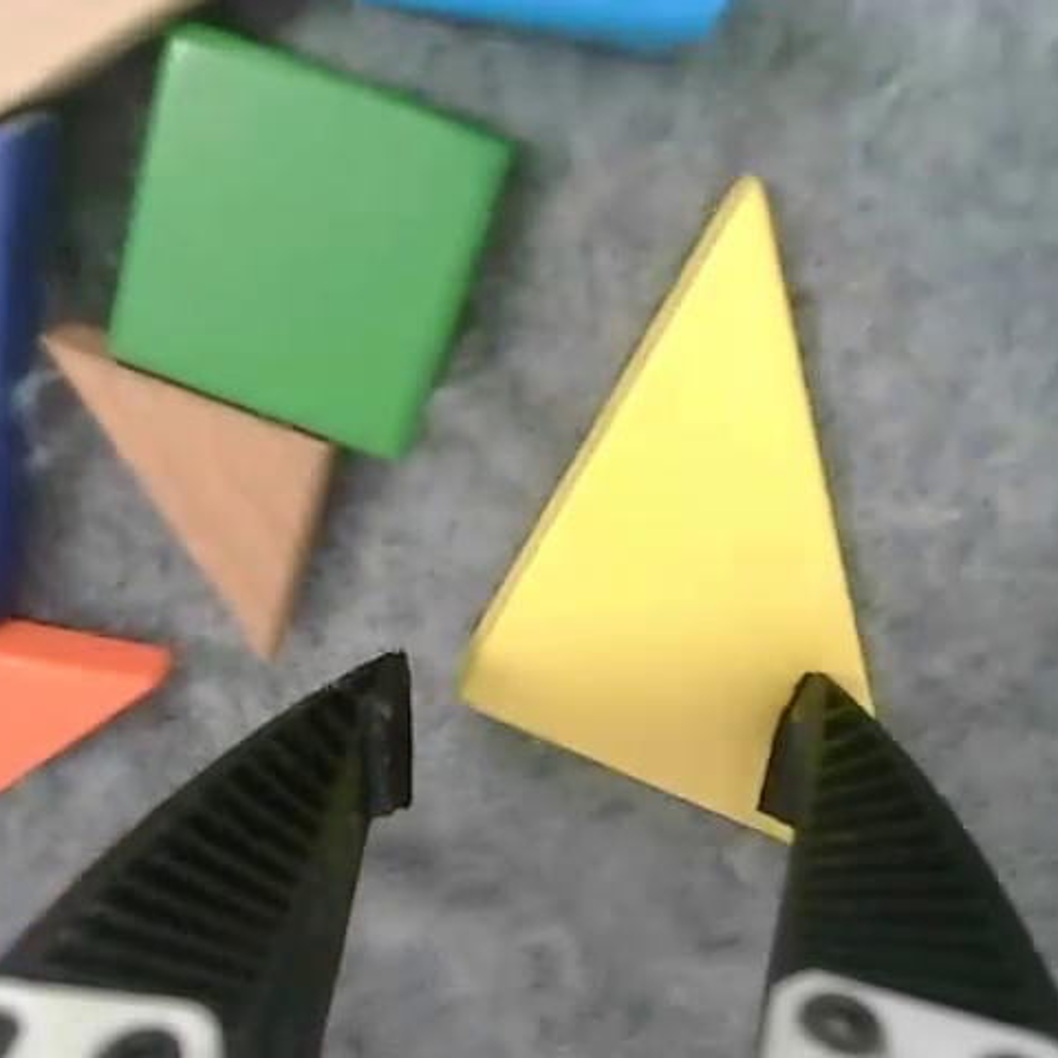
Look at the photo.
Cropping slivers off the image's upper edge, which object is lost sooner, the green square or the yellow triangle?
the green square
In a left-right flipped copy of this picture, which side would the yellow triangle be on relative to the green square, right or left?
left
If the photo were rotated a quarter turn clockwise, would the yellow triangle end up nearer the bottom or top?
bottom
Suppose a robot must pull the green square, not push it, so it ends up further off-centre in the image. Which side of the green square should the gripper hold, left or right?
left
